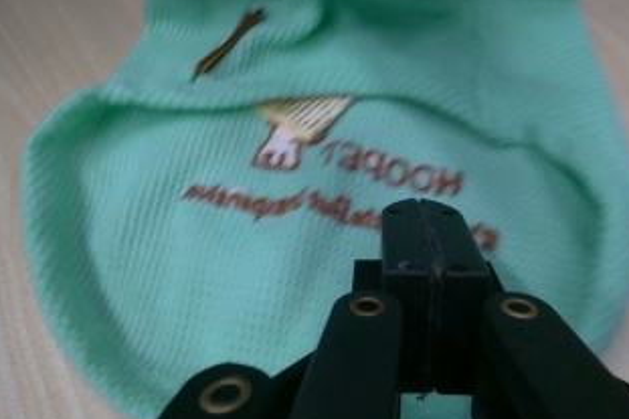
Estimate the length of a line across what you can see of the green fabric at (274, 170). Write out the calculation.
Real size ≈ 19.0 cm
Opposite edges: (24, 212), (613, 114)
Size in the image = √((613 − 24)² + (212 − 114)²) = 597 px
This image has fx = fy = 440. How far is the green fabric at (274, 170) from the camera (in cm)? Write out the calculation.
Distance from the camera = focal length × real size ÷ size in the image = 440 × 19.0 ÷ 597 = 14.0 cm
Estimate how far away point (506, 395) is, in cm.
6.1
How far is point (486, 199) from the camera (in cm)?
11.4
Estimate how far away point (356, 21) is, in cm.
16.1
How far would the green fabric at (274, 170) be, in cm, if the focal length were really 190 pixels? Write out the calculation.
Distance from the camera = focal length × real size ÷ size in the image = 190 × 19.0 ÷ 597 = 6.0 cm
